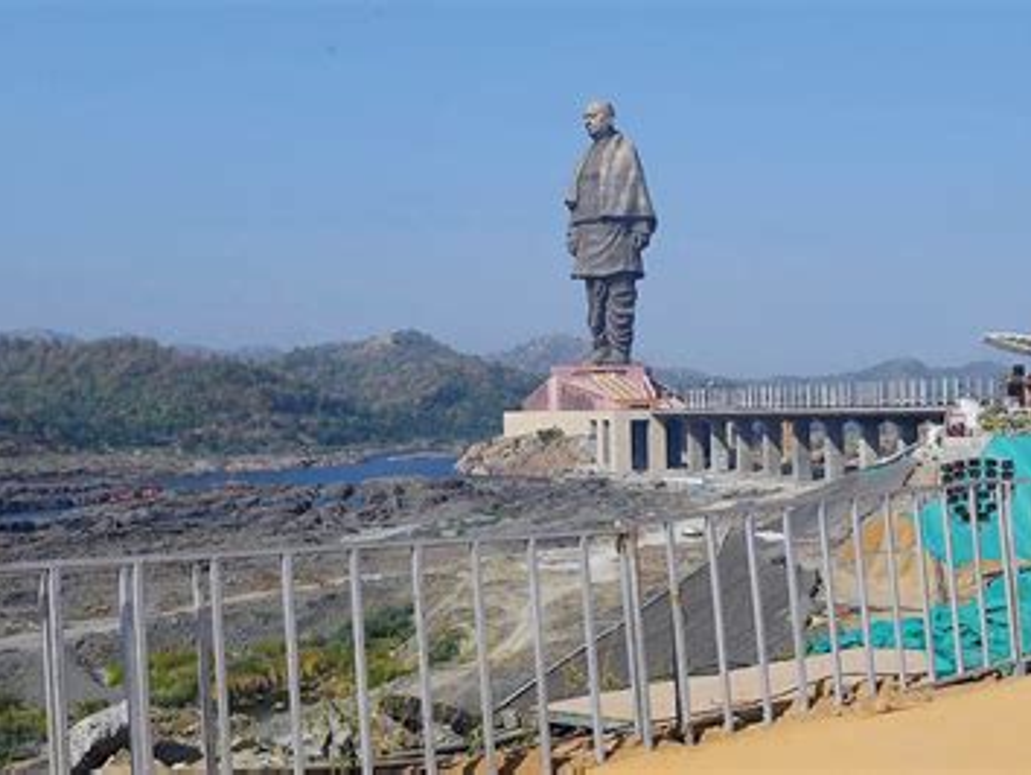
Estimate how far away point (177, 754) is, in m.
5.86
